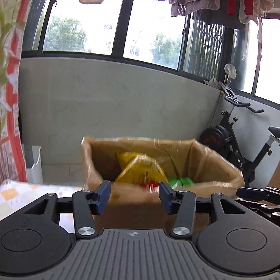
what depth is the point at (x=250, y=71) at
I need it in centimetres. 156 cm.
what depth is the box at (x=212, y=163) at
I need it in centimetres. 36 cm.
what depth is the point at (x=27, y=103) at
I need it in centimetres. 107 cm.
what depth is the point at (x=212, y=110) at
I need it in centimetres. 190 cm.
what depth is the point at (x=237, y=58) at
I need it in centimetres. 171 cm.
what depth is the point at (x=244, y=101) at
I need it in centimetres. 157 cm.
